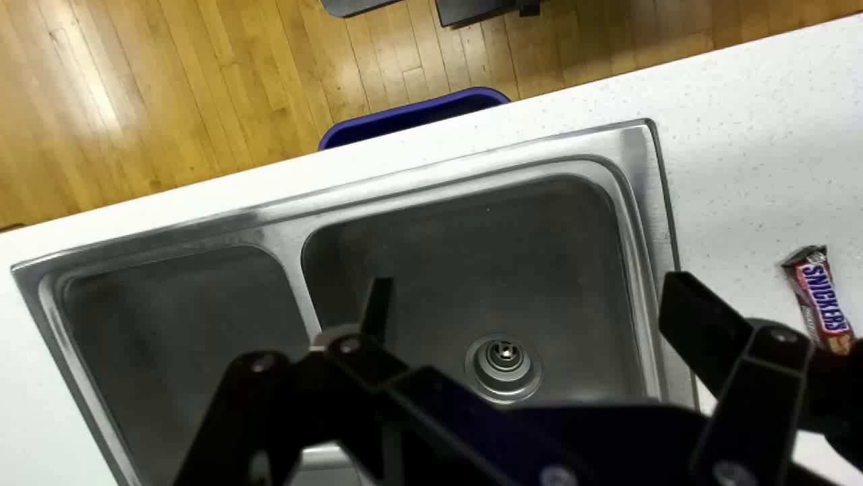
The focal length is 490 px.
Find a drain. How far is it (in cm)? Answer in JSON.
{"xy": [501, 362], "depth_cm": 74.2}
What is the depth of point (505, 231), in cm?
64.8
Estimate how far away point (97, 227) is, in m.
0.622
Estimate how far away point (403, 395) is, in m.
0.090
